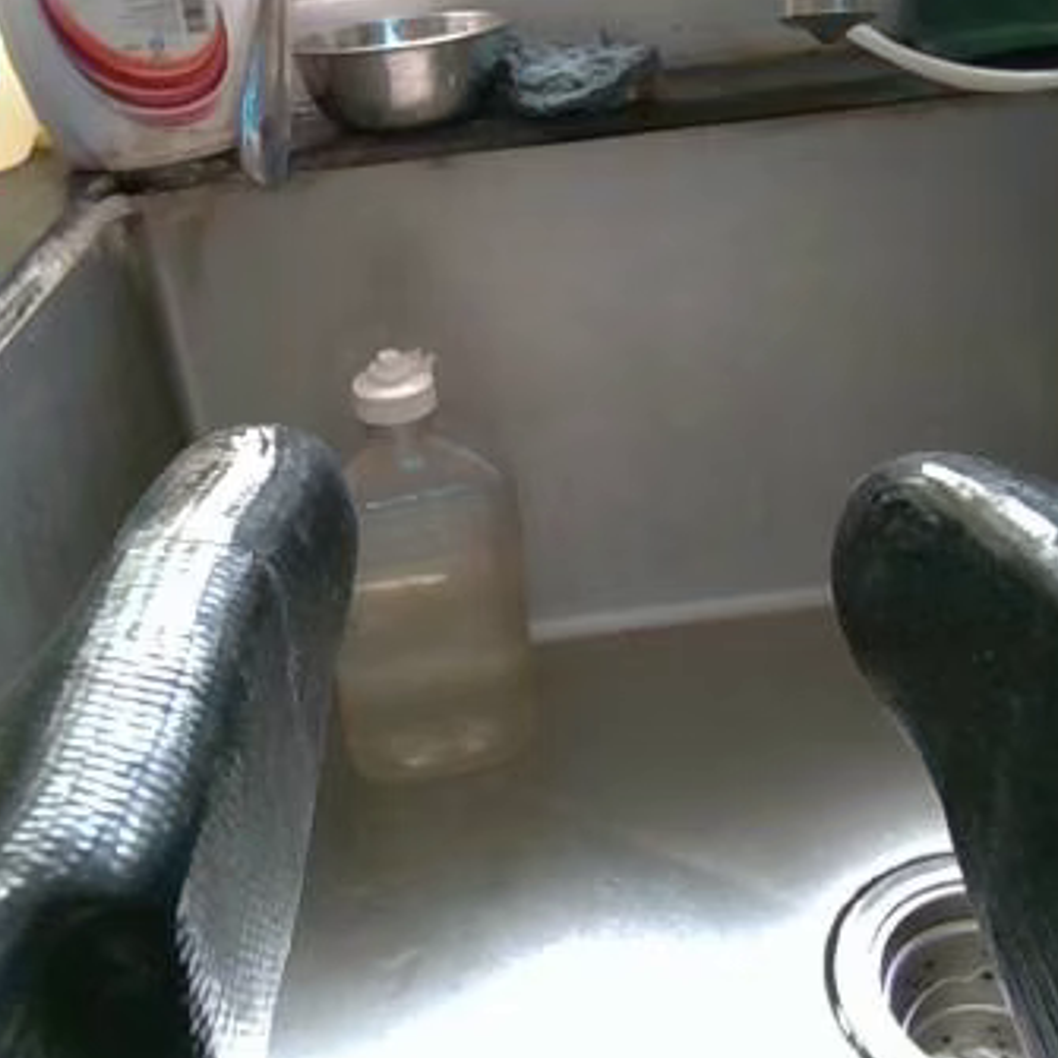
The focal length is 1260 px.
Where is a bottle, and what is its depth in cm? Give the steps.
Pixel: (424, 595)
Opposite edges: (434, 358), (434, 775)
Apparent size = 775 − 358 = 417 px
Actual size ≈ 17.0 cm
Depth = focal length × actual size ÷ apparent size = 1260 × 17.0 ÷ 417 = 51.4 cm
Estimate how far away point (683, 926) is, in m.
0.437
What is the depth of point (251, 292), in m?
0.504
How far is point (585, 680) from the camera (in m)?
0.557
